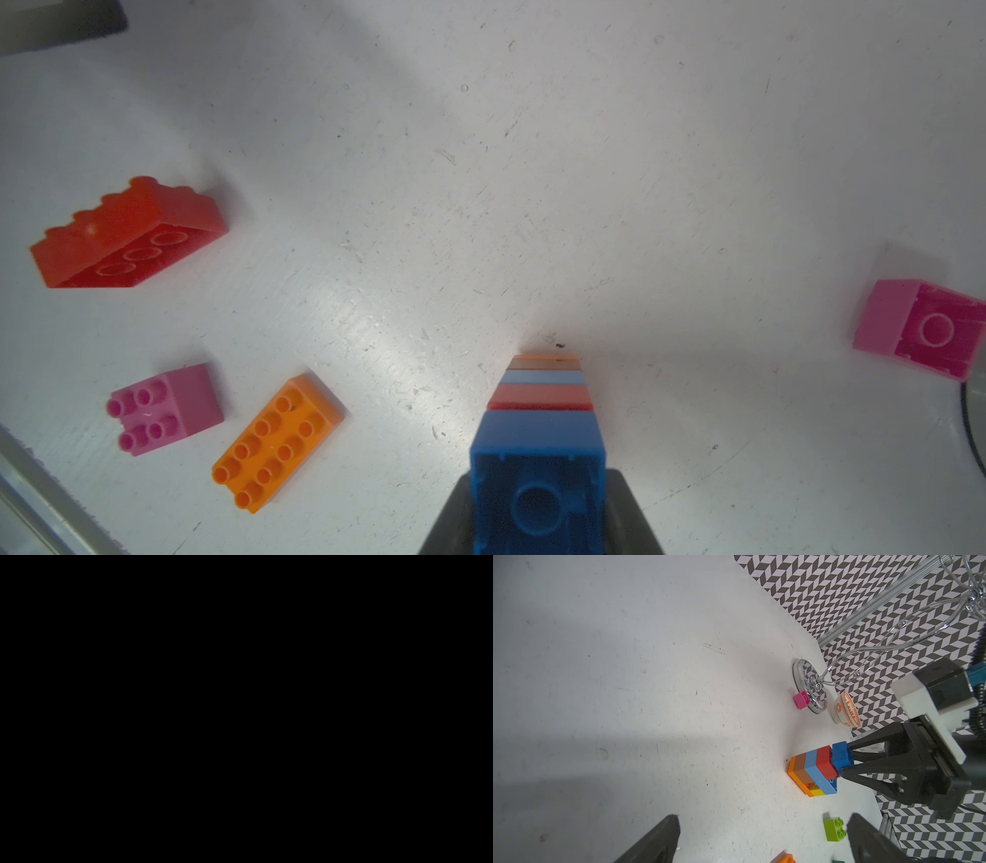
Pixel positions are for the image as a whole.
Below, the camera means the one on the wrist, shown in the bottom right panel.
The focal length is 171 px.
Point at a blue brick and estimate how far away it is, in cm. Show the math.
Position in the image: (841, 757)
Edge pixels: (832, 761), (851, 751)
Size in pixels = sqrt((851 - 832)^2 + (761 - 751)^2) = 21 px
Actual size ≈ 2.8 cm
Depth = focal length * actual size / size in pixels = 171 * 2.8 / 21 = 22.8 cm
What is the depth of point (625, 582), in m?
0.182
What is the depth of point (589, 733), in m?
0.121
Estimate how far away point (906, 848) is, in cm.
61.1
